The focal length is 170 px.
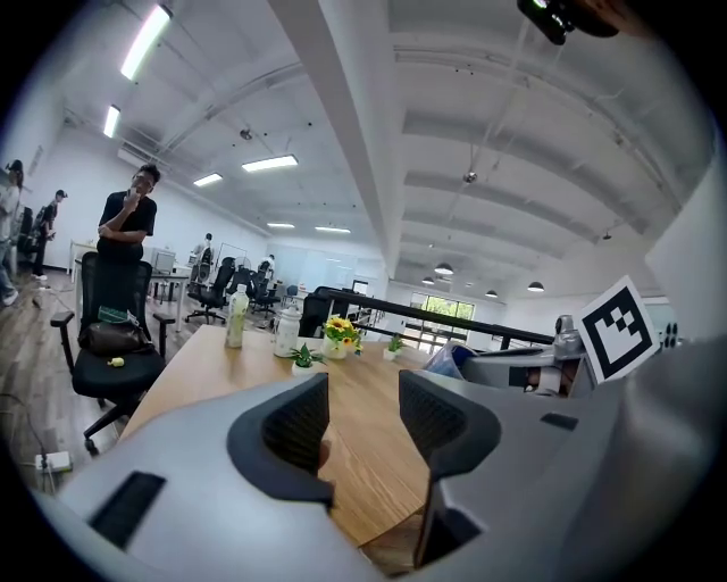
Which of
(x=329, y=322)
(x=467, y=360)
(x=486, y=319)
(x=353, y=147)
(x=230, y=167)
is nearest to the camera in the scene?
(x=467, y=360)

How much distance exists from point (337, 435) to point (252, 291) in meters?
4.270

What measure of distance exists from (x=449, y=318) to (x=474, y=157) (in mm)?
2852

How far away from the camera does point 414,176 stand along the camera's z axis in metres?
3.143

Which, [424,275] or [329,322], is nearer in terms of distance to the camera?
[329,322]

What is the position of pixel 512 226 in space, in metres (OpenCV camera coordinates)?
(3.899, -1.700, 3.518)

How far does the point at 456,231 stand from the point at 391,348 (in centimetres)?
485.7

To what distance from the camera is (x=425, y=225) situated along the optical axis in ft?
15.060

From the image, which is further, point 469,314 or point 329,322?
point 469,314

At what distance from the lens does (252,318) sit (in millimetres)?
3151

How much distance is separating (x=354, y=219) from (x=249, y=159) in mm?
3437

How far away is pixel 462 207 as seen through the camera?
3.538 meters

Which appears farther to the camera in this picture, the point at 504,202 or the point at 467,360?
the point at 504,202

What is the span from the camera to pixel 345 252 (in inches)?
221.39

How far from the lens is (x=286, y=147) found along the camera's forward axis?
2.634 metres

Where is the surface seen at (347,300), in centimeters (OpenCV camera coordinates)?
(-14.2, 7.7, 140.9)

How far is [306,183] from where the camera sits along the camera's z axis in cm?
381.3

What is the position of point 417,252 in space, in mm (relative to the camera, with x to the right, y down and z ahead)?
(1924, -1394, 5974)

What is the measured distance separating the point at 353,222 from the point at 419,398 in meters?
5.894

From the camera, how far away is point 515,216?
123.39 inches

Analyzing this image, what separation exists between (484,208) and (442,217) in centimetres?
113.8

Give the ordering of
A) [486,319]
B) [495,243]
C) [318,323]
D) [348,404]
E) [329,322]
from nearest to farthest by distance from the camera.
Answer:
[348,404], [329,322], [318,323], [495,243], [486,319]

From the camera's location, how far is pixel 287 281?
5275 mm
